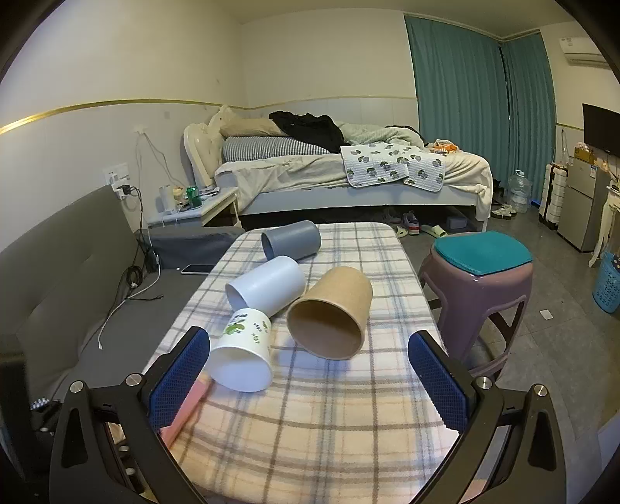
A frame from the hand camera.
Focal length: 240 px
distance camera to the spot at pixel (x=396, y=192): 142 centimeters
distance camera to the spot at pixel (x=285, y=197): 150 centimeters
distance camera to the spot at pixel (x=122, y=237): 77 centimeters
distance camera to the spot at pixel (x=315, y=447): 17 centimeters
